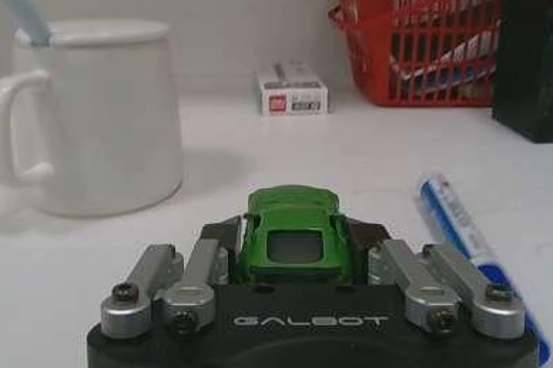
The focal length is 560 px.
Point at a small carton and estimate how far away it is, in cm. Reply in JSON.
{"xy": [291, 89], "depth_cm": 48.3}
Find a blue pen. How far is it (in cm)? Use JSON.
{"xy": [443, 204], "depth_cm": 27.2}
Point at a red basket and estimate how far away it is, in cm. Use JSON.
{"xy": [421, 29], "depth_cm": 47.1}
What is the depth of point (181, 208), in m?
0.305
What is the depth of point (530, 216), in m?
0.290
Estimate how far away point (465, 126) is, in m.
0.447
